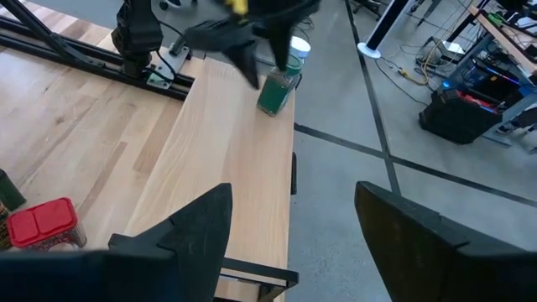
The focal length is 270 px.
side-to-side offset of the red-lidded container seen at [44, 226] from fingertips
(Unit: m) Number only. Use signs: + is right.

-0.291

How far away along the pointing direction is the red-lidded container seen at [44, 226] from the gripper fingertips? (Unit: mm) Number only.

187

